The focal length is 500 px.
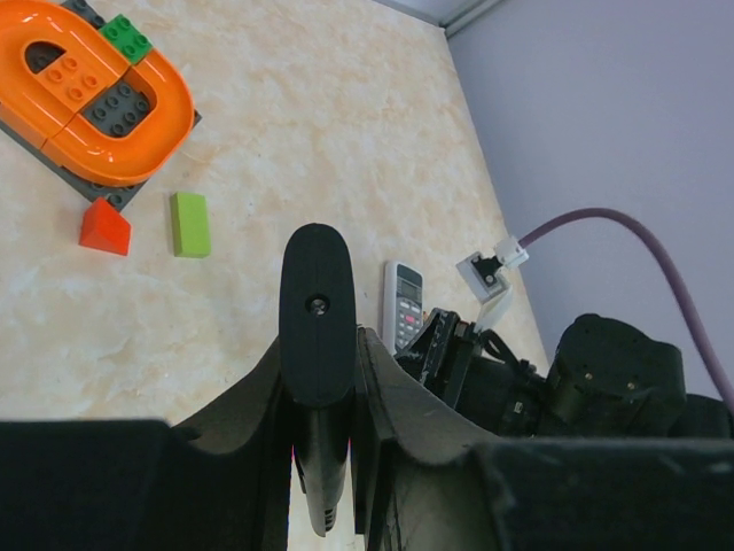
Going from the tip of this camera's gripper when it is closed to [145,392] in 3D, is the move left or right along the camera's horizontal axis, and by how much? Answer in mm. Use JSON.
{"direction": "left", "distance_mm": 146}

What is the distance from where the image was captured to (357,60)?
63.3 centimetres

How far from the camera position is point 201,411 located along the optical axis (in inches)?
3.44

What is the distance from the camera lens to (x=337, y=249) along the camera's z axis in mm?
100

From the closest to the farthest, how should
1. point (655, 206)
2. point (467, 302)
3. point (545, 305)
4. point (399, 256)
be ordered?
1. point (399, 256)
2. point (467, 302)
3. point (655, 206)
4. point (545, 305)

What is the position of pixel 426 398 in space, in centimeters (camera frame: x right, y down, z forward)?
(1.2, 2.5, 10.1)

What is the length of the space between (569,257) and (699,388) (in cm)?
25.5

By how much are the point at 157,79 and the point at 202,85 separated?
0.06m

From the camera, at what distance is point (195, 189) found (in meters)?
0.41

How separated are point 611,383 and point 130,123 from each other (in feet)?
1.23

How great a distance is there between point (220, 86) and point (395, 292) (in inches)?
10.73

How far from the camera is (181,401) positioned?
1.171ft

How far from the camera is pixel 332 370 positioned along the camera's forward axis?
0.09 metres

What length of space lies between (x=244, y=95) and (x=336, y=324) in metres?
0.44

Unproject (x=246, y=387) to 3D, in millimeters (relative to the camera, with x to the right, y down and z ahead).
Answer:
(-25, 23, 101)

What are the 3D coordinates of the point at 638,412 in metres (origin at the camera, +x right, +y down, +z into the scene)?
(0.160, 0.081, 0.304)

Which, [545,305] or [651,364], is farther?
[545,305]

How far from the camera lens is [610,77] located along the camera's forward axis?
75.4 centimetres

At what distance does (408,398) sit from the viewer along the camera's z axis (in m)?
0.10

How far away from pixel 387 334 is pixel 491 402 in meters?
0.18

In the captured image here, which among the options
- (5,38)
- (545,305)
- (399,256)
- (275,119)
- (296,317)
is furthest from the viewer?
(545,305)

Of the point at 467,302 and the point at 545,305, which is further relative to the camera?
the point at 545,305

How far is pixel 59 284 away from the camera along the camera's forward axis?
1.030 ft

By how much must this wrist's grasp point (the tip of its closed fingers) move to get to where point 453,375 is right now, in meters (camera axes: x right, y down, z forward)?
(0.074, 0.054, 0.217)

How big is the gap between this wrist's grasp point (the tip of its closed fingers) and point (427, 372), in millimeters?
228

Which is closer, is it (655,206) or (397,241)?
(397,241)

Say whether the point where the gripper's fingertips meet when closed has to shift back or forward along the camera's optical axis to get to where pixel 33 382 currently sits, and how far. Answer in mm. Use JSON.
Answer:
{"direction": "forward", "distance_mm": 141}
